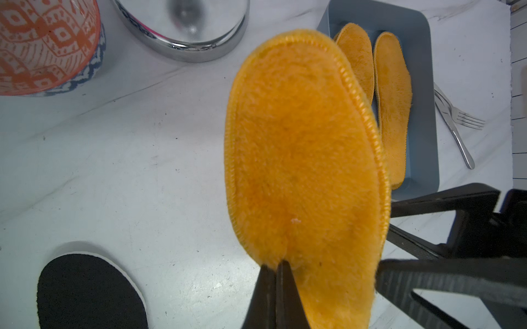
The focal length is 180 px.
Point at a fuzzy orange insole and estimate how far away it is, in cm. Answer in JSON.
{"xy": [308, 185], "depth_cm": 9.2}
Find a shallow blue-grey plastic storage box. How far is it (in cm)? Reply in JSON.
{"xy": [379, 17], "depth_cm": 27.2}
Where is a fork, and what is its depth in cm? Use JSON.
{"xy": [462, 118], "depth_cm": 37.0}
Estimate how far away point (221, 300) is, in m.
0.229
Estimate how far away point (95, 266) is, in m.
0.184
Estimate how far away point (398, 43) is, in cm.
29.9
